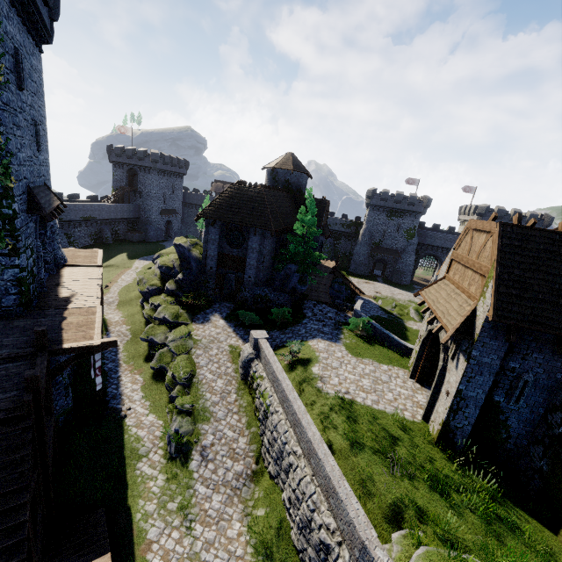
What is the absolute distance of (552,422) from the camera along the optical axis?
9883mm

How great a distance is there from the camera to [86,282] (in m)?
18.2

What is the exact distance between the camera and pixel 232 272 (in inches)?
1009

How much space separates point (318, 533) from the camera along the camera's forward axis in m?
9.35

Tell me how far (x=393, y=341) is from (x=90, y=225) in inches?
2006

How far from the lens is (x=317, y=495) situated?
10.0 meters

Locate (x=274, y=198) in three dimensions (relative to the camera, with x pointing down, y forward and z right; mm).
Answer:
(-7997, 27078, -635)

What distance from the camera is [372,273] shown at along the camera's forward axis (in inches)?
2355

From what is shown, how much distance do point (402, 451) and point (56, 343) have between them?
1463 cm

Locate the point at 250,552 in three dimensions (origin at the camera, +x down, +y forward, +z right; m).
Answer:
(10.38, 10.73, -1.16)

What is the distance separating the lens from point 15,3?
1194cm

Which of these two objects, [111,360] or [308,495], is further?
[111,360]

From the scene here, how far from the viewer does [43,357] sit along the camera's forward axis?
34.7 feet

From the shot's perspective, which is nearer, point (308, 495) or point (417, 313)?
point (308, 495)

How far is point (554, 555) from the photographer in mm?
8289

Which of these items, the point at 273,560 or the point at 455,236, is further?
the point at 455,236

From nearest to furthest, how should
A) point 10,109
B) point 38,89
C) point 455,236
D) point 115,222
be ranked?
point 10,109 < point 38,89 < point 115,222 < point 455,236

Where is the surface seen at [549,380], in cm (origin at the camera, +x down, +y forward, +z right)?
(357, 1006, 961)

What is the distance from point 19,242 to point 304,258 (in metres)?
19.6

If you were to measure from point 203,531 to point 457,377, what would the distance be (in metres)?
11.8

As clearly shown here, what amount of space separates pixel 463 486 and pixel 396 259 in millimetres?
51488

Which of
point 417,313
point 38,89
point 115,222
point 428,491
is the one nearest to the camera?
point 428,491

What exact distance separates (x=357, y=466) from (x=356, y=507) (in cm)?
143
